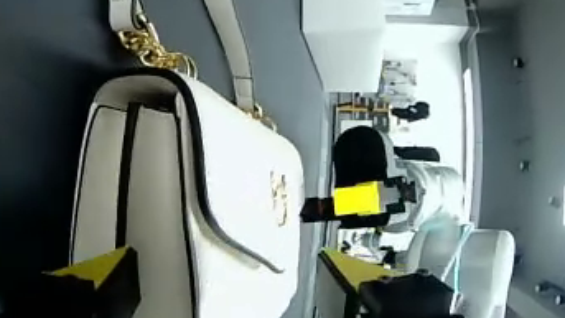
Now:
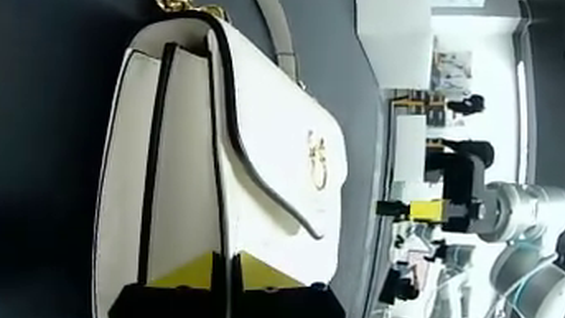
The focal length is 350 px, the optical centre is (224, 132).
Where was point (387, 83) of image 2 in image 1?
[333, 86]
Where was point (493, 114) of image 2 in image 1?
[438, 121]
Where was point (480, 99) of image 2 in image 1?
[425, 106]
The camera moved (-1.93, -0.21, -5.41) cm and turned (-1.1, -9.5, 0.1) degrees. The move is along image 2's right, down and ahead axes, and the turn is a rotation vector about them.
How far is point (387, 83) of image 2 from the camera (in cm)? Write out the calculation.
Same point in image 1: (333, 86)
Lens distortion: too large to triangulate
Estimated depth ≈ 78.8 cm
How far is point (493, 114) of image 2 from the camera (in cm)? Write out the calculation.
Same point in image 1: (438, 121)
Lens distortion: too large to triangulate
Estimated depth ≈ 398.1 cm
